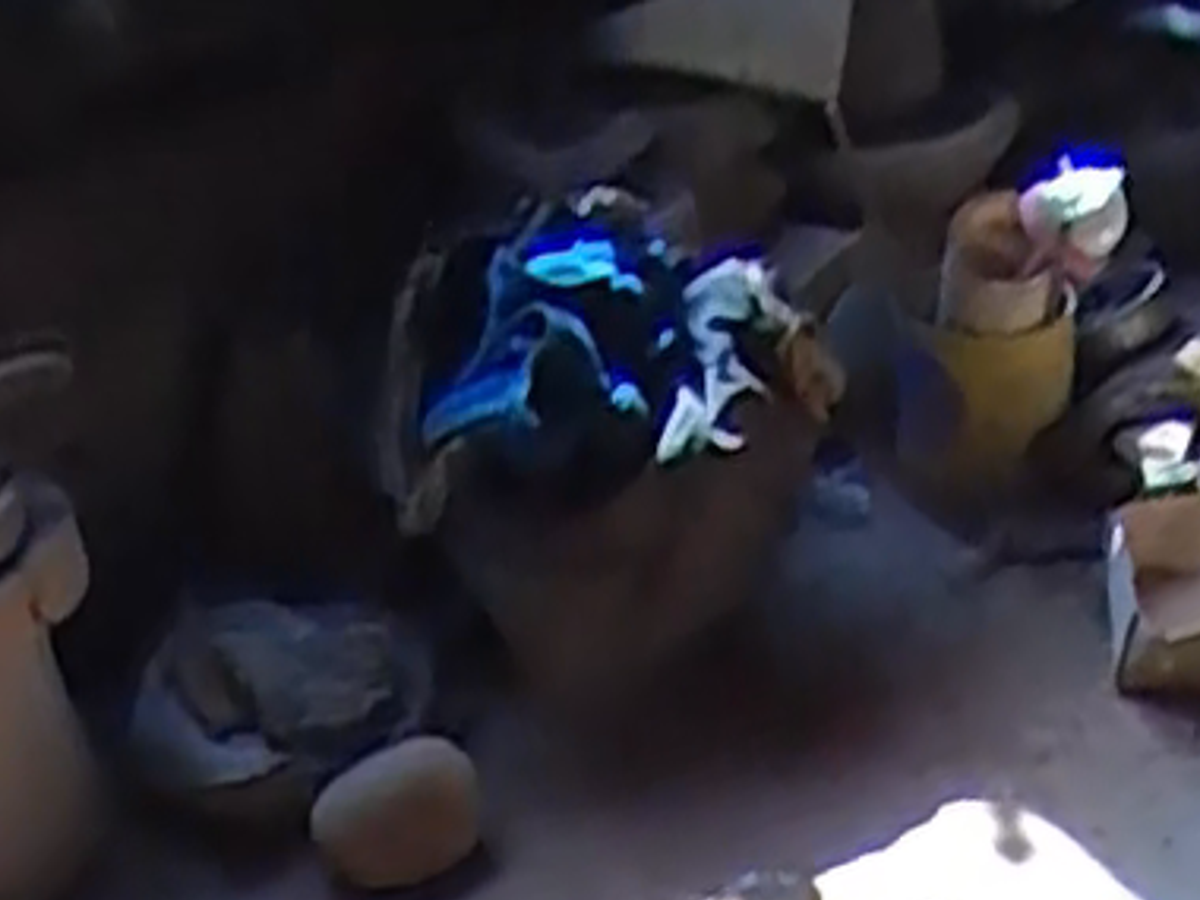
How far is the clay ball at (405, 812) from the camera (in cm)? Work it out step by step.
Opposite edges: (310, 812), (480, 812)
Physical size ~ 11.1 cm
Size in pixels = 480 - 310 = 170 px
Focal length ~ 1930 px
Depth = focal length * physical size / size in pixels = 1930 * 11.1 / 170 = 126.0 cm
